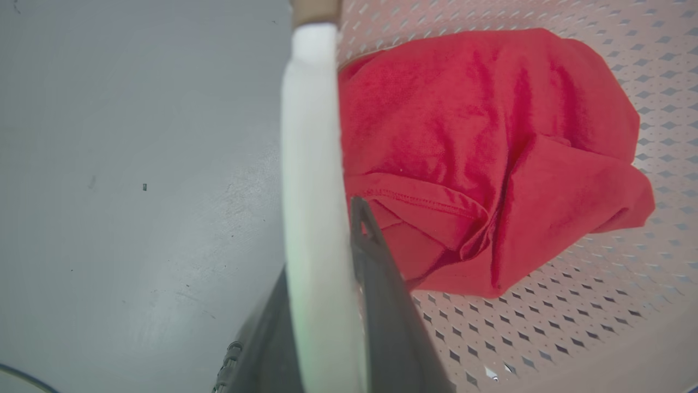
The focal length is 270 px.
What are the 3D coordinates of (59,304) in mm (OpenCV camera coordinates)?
(-401, 164, 346)

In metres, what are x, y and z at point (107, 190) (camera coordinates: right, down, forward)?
(-0.334, 0.005, 0.360)

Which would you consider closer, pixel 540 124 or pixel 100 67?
pixel 540 124

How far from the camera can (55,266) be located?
1.128 feet

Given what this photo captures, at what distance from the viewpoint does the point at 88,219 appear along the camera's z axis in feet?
1.159

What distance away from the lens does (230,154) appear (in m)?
0.391

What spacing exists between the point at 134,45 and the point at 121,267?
0.327 m

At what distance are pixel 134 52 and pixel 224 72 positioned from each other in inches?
5.27

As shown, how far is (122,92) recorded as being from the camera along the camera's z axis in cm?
38.5

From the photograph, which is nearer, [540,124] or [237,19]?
[540,124]

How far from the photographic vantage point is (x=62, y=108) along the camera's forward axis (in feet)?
1.215

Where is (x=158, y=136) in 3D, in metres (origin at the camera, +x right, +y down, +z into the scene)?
(-0.278, -0.074, 0.385)

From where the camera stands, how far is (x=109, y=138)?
0.372 meters

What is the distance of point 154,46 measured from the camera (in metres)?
0.394

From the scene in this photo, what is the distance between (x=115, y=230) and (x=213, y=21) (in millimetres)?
340

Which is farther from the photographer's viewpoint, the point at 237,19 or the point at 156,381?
the point at 237,19

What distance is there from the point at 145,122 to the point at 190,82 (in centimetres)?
8.7

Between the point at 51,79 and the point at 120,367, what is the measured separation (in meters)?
0.417

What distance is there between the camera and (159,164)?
0.379m

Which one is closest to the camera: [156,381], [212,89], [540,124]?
[540,124]

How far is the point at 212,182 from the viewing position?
0.386m

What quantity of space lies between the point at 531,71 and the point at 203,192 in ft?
1.334

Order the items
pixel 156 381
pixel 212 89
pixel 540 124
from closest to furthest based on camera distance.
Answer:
pixel 540 124 < pixel 156 381 < pixel 212 89
